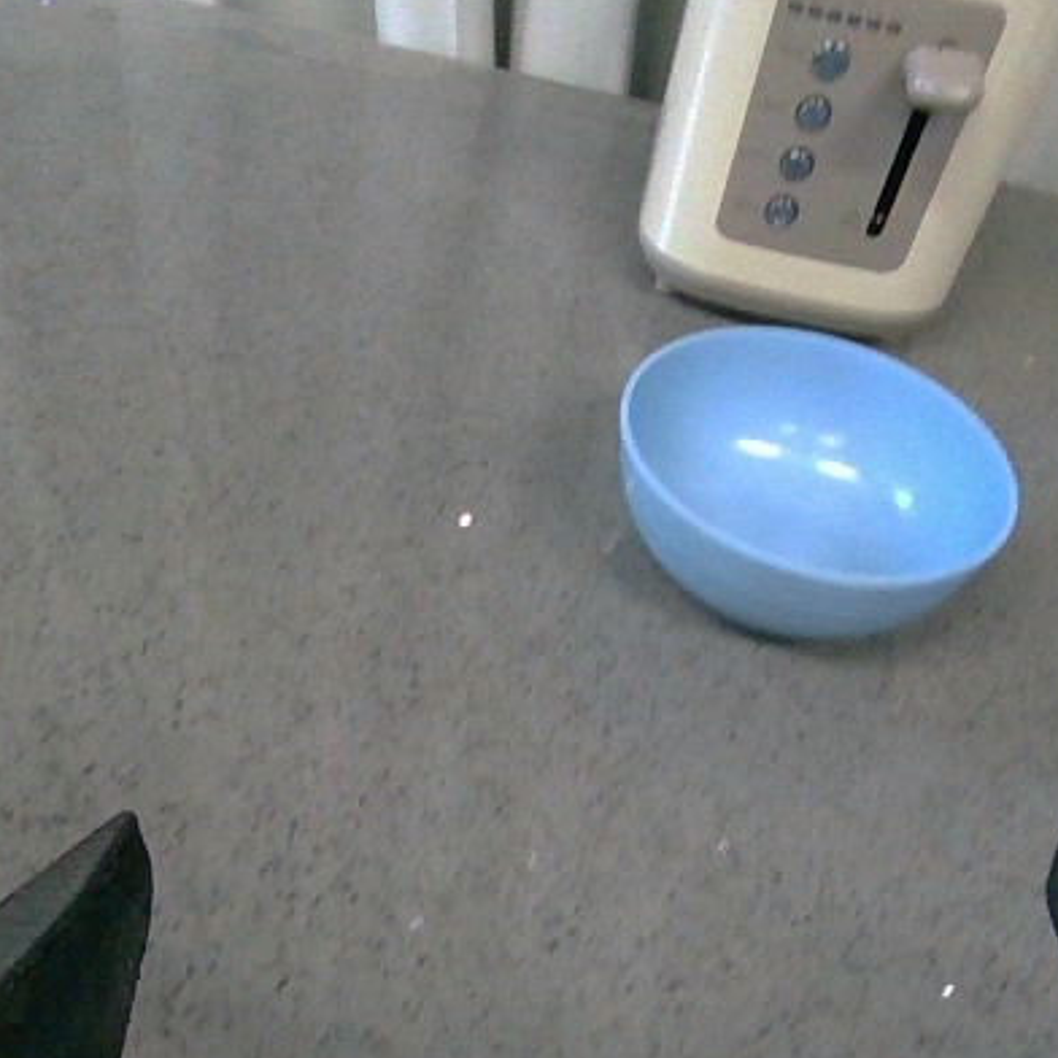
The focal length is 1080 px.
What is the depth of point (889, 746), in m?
0.343
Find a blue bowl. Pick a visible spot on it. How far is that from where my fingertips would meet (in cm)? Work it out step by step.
Where the fingertips would meet: pixel (581, 855), depth ≈ 10.2 cm
Blue bowl: pixel (816, 489), depth ≈ 40.7 cm
Forward = object depth − fingertip depth = 40.7 − 10.2 = 30.5 cm
Right of the fingertips ≈ 11.5 cm
Down from the fingertips ≈ -7.4 cm
Straight-line distance = √(forward² + right² + down²) = √(30.5² + 11.5² + (-7.4)²) = 33.4 cm
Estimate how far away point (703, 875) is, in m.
0.301
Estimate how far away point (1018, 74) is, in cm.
41.1
